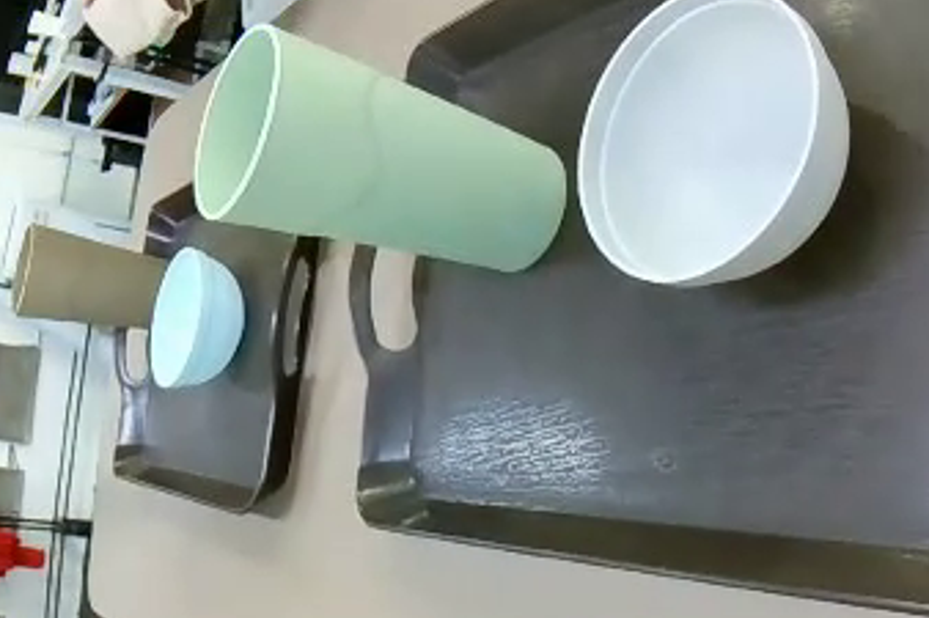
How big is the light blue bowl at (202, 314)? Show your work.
Physical span ≈ 10.3 cm
Edge pixels: (196, 251), (196, 383)
Span in pixels = 383 - 251 = 132 px
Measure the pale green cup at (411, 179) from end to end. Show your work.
Physical span ≈ 17.4 cm
Edge pixels: (208, 112), (557, 228)
Span in pixels = √((557 - 208)² + (228 - 112)²) = 368 px
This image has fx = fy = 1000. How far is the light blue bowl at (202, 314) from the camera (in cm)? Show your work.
Distance = focal length × physical span / span in pixels = 1000 × 10.3 / 132 = 78.0 cm
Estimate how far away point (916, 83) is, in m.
0.308
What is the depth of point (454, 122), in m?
0.425
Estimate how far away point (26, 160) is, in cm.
404.5
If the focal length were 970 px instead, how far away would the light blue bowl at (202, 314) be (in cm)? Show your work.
Distance = focal length × physical span / span in pixels = 970 × 10.3 / 132 = 75.7 cm
